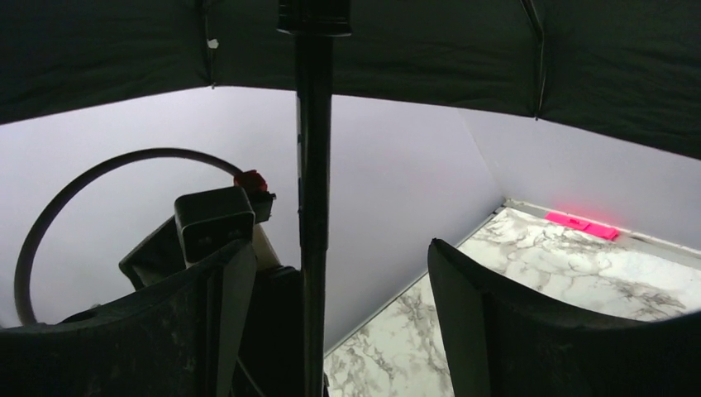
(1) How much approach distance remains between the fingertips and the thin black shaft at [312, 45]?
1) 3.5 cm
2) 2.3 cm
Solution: 2
